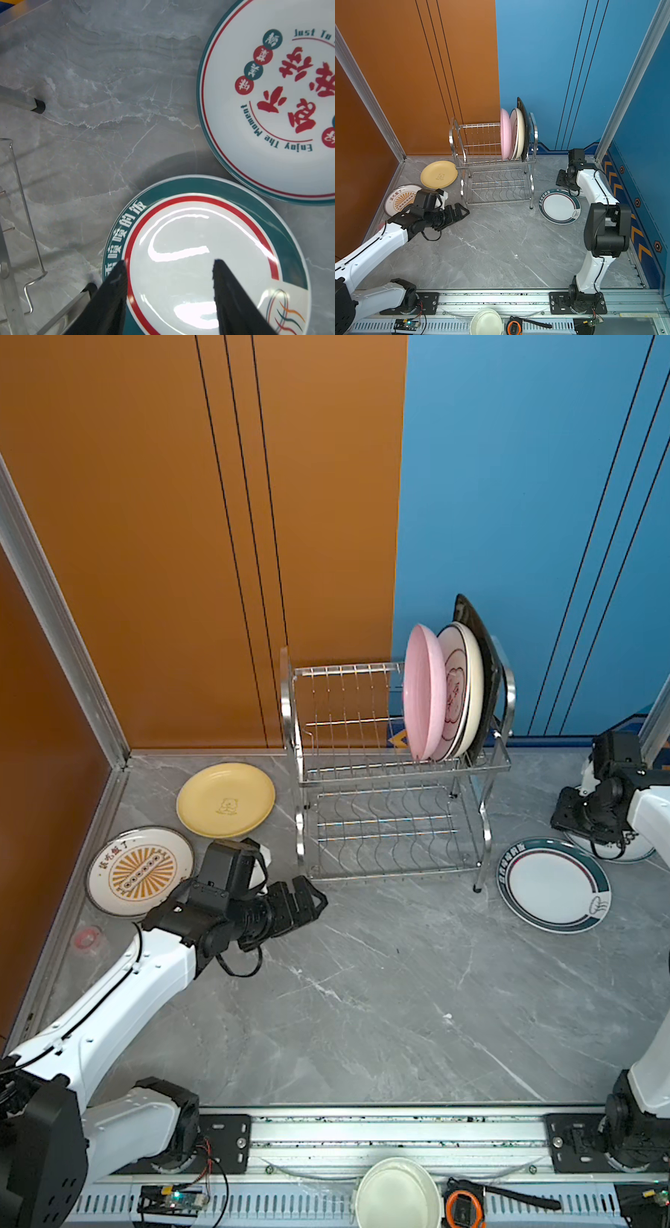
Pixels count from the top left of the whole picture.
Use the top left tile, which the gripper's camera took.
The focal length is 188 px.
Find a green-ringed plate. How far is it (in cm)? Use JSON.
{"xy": [198, 232], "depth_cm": 20.0}
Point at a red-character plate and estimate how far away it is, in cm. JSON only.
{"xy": [314, 95], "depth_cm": 18.2}
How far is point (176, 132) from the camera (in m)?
0.213
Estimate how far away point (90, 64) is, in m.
0.234
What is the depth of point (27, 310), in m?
0.250
